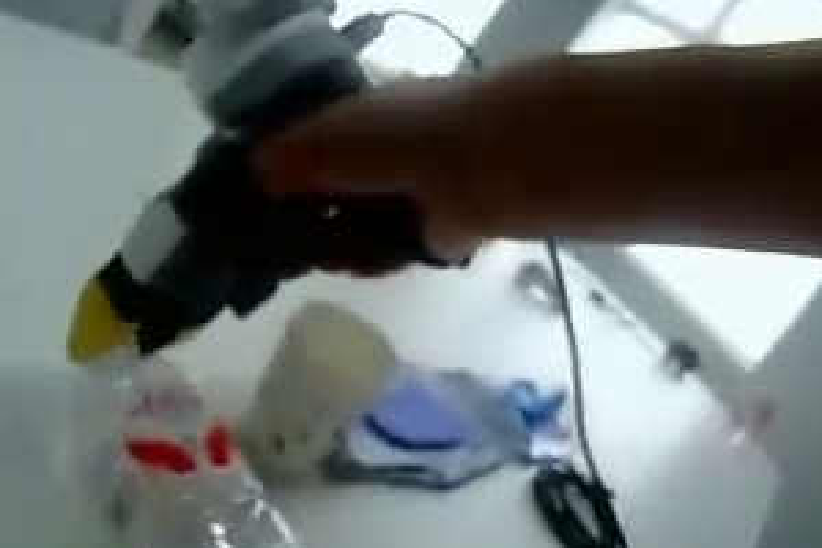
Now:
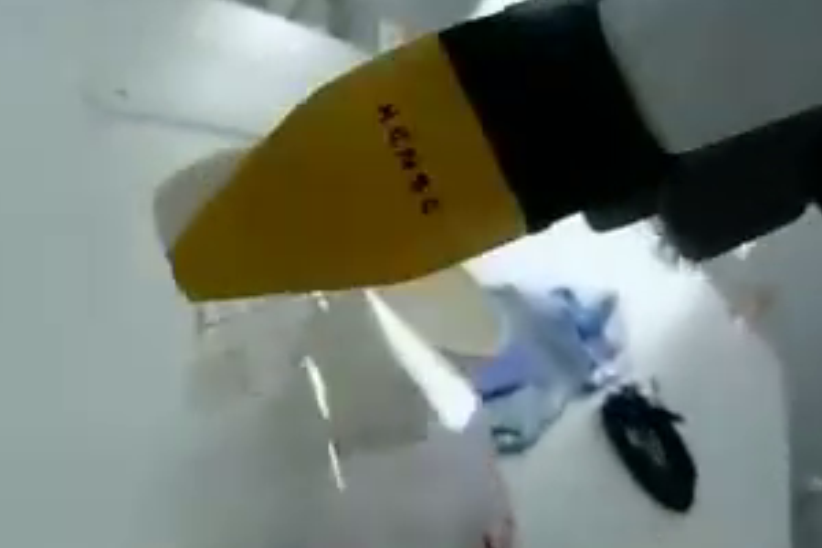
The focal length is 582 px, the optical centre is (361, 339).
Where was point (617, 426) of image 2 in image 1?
[547, 492]
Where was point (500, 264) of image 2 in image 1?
[470, 356]
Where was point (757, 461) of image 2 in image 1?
[710, 547]
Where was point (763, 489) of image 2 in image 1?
out of view
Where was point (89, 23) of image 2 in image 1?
[146, 122]
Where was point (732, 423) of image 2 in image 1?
[691, 513]
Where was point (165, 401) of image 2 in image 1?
hidden
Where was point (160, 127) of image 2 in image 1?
hidden
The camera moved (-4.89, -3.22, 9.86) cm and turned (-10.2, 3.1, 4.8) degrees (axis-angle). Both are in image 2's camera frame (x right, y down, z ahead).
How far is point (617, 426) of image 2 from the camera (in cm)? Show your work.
Match in image 1: (547, 492)
Lens distortion: too large to triangulate
Depth ~ 39.4 cm
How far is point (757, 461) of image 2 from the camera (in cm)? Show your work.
Match in image 1: (710, 547)
Lens distortion: too large to triangulate
Depth ~ 57.0 cm
